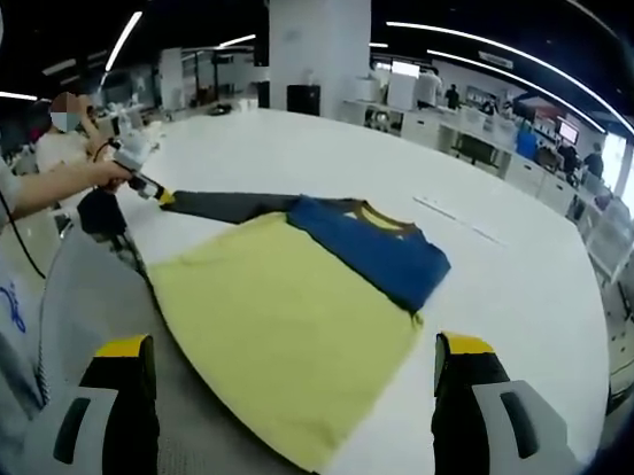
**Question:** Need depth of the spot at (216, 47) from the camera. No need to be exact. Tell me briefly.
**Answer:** Depth: 425 cm.

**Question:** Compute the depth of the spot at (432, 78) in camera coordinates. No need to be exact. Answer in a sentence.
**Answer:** The depth is 340 cm.

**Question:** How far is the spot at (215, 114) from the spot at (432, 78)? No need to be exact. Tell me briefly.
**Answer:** ~405 cm

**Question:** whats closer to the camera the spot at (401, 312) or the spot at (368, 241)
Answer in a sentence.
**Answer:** The nearer one is the spot at (401, 312).

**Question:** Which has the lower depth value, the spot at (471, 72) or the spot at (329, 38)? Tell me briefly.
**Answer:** the spot at (329, 38)

